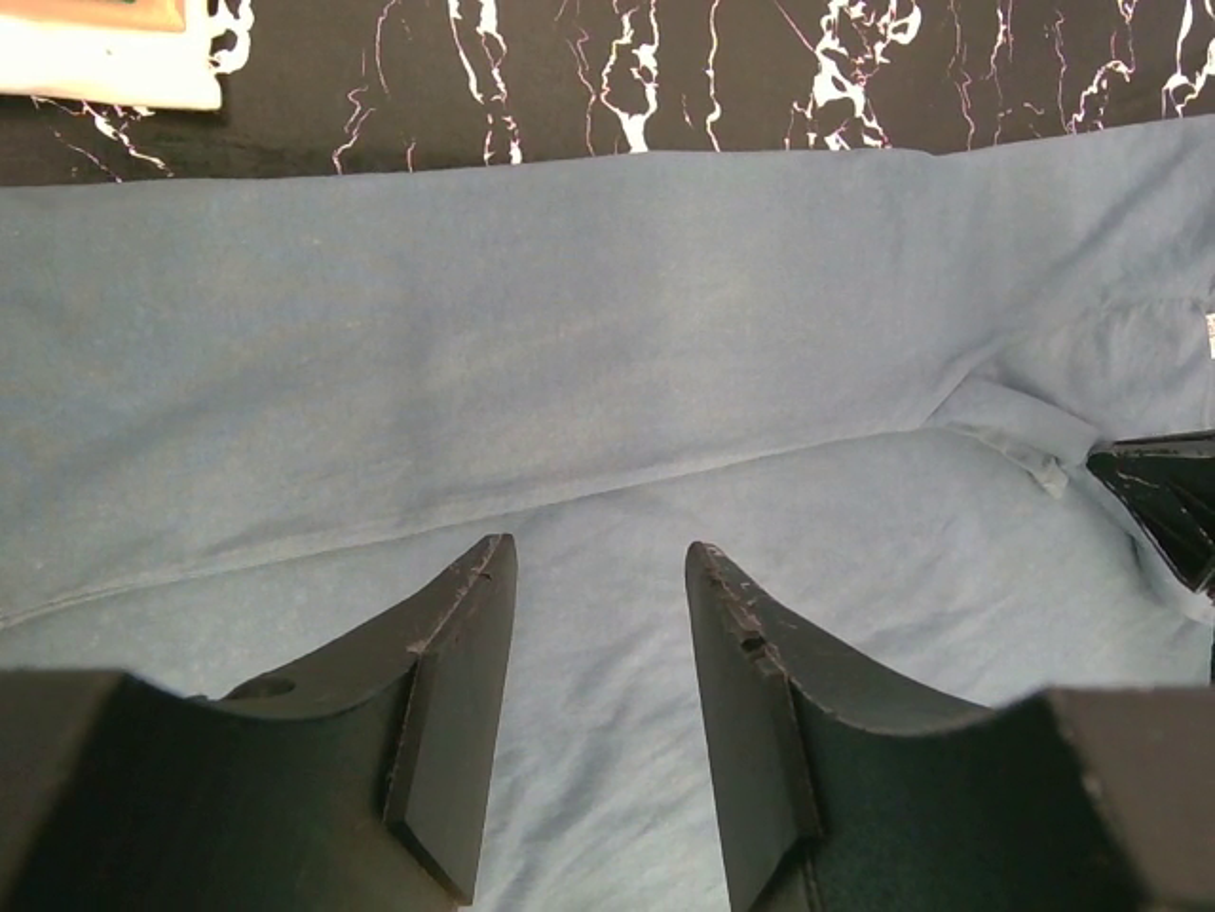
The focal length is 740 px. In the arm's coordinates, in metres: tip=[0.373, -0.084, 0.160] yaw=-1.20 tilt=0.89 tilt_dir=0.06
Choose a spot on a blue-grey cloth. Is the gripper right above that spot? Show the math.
Blue-grey cloth: at (845, 369)
Spot straight below the gripper: (470, 498)
Error right in the image: about 0.170 m
Error up in the image: about 0.056 m
Image right, in the arm's axes = (cos(yaw), sin(yaw)) = (cos(-1.20), sin(-1.20)) = (0.362, -0.932)
Image up, in the arm's axes = (-sin(yaw), cos(yaw)) = (0.932, 0.362)
Move = error right * image right + error up * image up = 0.170 * (0.362, -0.932) + 0.056 * (0.932, 0.362) = (0.114, -0.138) m
New position = tip + move = (0.373, -0.084) + (0.114, -0.138) = (0.487, -0.222) m
Distance to move = sqrt(0.114^2 + (-0.138)^2) = 0.179 m
Lined up (within 0.02 m)? 0.179 >= 0.02, so no
